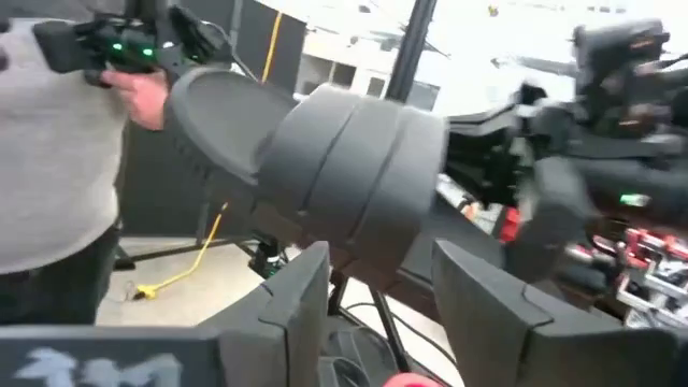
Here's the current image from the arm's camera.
**Question:** What is the depth separation between the surface at column 381, row 359 and the surface at column 172, row 232, the farther of the two? Measure in centimetres. Round it. Leave out the unit.
**Answer:** 192

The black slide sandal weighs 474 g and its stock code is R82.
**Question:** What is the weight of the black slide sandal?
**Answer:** The black slide sandal weighs 474 g.

**Question:** In this picture, how far from the camera is the surface at column 491, row 367? Measure in centimetres. Round it. Leave out the unit.
**Answer:** 7

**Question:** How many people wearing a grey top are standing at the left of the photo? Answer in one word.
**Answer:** One

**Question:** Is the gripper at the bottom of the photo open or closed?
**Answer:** It is open.

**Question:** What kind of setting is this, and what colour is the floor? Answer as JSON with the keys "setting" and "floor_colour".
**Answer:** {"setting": "indoor workshop or lab", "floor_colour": "beige"}

**Question:** The held slide located at column 344, row 151 is how far from the camera? Measure in centimetres. Round it. Leave out the unit.
**Answer:** 17

